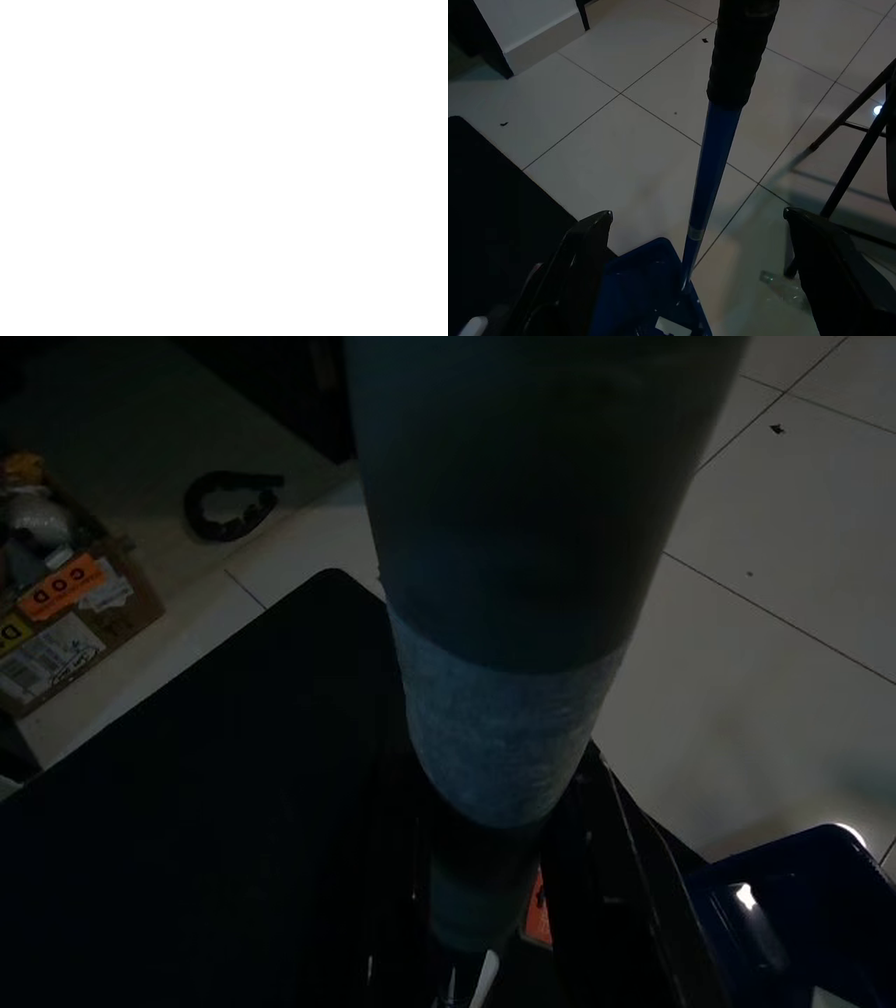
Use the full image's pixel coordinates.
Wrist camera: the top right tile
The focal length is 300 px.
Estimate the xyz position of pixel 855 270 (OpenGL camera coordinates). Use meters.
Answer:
(0.043, -0.024, -0.070)

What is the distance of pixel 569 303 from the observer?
0.071m

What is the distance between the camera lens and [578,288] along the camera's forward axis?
0.076 meters

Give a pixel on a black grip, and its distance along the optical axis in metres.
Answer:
[743, 45], 0.063 metres

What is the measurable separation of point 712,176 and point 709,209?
30mm

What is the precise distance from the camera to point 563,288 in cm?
6.8

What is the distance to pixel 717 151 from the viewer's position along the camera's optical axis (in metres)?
0.096

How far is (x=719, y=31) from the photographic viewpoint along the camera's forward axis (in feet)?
0.213

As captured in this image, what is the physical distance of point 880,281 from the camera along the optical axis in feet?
0.222

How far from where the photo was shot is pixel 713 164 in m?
0.102

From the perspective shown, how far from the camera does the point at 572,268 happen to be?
73 millimetres

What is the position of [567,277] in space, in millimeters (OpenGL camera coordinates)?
(-25, -26, -71)
